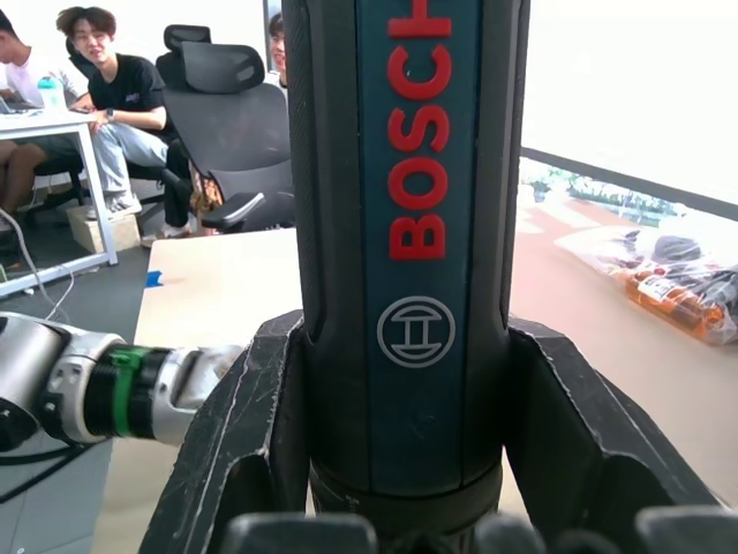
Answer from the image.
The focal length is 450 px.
What is the true 3D distance from the spot at (45, 401) to the spot at (486, 259)? Round it.
Answer: 29cm
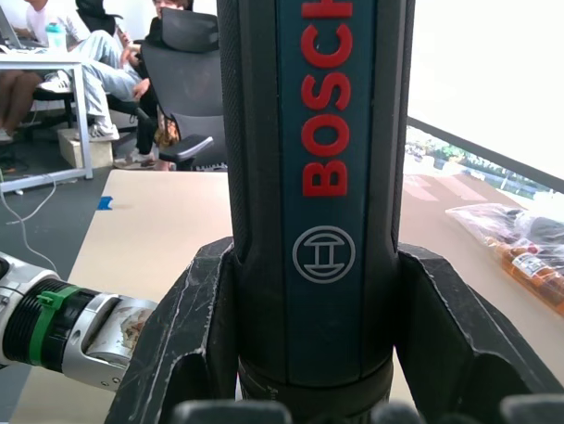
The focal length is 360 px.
What is the true 3D distance from the spot at (520, 301) to the spot at (241, 291)? Round it.
Answer: 50cm
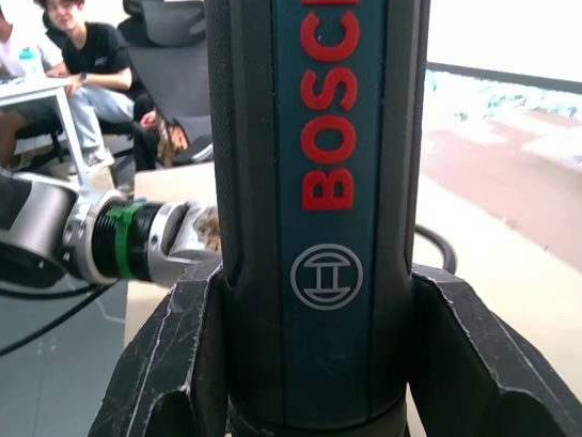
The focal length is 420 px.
What is the true 3D distance from the spot at (521, 228) to the spot at (481, 343)? Round it.
Answer: 45cm
